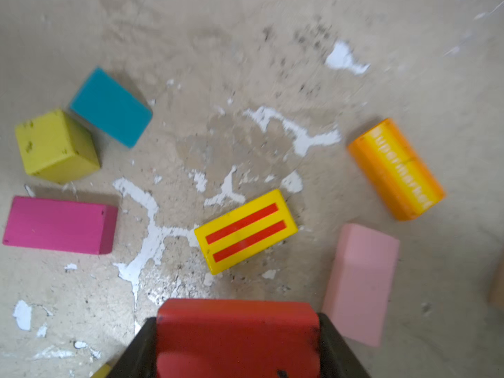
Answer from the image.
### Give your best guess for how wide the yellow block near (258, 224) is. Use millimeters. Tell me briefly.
Around 28 mm, I'd say.

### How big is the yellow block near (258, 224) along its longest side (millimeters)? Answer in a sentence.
I'd say 57 mm.

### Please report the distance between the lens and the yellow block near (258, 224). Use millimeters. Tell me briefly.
About 143 mm from the camera.

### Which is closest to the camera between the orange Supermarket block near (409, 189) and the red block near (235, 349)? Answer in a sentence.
Pretty sure it's the red block.

